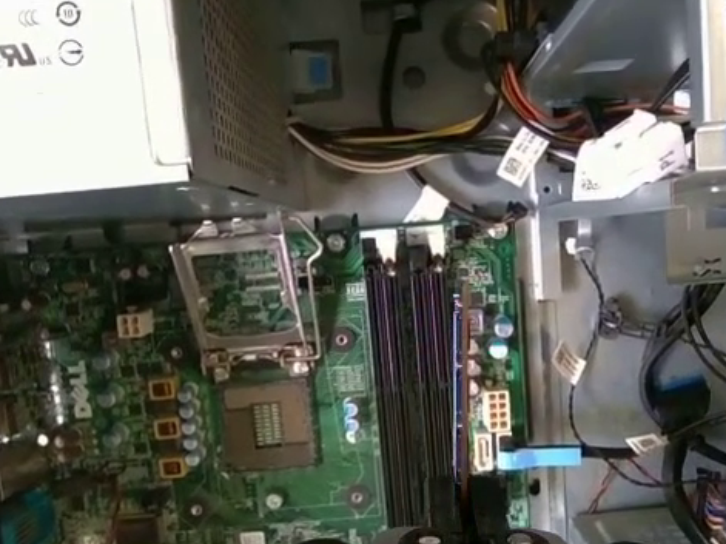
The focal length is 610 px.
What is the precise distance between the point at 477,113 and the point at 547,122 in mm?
45

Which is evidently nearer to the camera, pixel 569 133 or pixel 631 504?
pixel 569 133

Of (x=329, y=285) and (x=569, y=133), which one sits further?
(x=329, y=285)

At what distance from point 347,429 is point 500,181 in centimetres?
13.4

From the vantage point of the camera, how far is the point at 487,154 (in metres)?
0.263

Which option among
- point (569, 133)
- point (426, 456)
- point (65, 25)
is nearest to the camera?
point (65, 25)

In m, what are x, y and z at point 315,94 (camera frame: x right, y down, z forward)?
(-0.021, -0.079, 0.280)

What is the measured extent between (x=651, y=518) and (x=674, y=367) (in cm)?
7.4

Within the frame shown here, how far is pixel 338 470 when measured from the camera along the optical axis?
280mm

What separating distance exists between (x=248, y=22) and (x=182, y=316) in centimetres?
13.5

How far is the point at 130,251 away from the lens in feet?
0.921

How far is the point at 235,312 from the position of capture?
0.918ft

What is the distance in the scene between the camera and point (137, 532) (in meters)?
0.286

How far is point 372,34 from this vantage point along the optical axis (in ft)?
0.911

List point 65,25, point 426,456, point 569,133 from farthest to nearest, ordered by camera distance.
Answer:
point 426,456 > point 569,133 > point 65,25

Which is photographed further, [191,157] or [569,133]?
[569,133]

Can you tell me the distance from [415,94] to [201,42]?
0.146 m

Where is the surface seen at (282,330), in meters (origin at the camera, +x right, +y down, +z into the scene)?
(-0.036, 0.027, 0.276)

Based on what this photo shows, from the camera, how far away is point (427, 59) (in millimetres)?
277

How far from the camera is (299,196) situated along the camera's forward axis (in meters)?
0.265

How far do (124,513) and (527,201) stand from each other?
0.783 ft

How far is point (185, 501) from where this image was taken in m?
0.286

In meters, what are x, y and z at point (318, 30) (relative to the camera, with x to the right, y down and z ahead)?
(-0.019, -0.107, 0.279)
